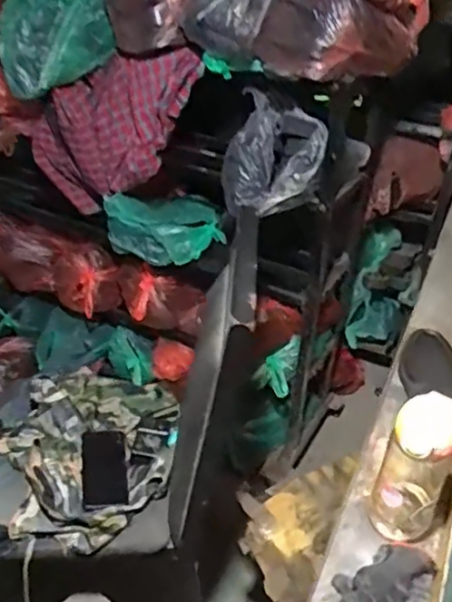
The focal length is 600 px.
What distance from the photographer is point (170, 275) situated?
4.854ft

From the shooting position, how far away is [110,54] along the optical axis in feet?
4.037

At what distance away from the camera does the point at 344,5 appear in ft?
3.215

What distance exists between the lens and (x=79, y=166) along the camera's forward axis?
146.0 centimetres

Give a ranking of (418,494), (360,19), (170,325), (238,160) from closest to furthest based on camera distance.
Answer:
(418,494) < (360,19) < (238,160) < (170,325)

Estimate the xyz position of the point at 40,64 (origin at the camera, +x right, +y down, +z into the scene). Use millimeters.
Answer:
(-369, -468, 1233)

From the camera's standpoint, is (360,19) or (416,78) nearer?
(360,19)

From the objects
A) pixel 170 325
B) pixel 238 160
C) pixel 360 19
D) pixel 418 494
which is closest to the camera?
pixel 418 494

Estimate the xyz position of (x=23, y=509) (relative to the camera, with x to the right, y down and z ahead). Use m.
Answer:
(-0.340, 0.349, 0.984)

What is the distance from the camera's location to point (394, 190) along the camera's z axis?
1555 mm

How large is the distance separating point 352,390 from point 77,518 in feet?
3.843

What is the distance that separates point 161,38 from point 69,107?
31.2 centimetres

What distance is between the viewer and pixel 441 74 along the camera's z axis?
155.5cm

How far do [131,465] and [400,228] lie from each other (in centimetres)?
105.0

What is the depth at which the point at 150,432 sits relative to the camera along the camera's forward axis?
1117mm

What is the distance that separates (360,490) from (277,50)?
2.827 ft

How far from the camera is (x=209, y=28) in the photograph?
106.3 cm

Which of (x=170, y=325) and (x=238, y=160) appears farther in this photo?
(x=170, y=325)

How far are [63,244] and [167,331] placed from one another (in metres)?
0.411

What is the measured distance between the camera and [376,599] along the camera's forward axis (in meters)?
0.611

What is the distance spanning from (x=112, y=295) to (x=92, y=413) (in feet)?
2.049

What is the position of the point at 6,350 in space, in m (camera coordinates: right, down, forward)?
(-0.658, 0.150, 1.797)

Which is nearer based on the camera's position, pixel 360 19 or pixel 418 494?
pixel 418 494
